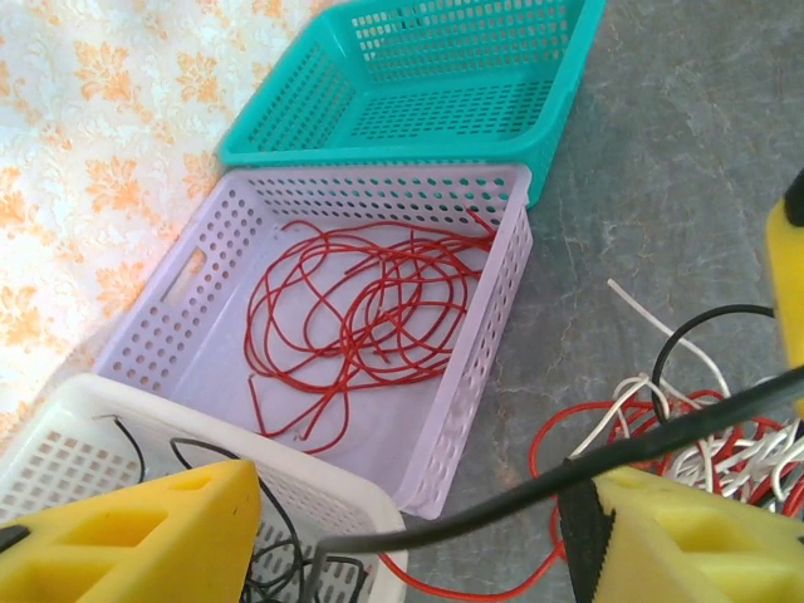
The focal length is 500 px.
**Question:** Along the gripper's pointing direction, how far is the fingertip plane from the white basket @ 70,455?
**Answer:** 237 mm

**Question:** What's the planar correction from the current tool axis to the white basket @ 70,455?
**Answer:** 274 mm left / 219 mm down

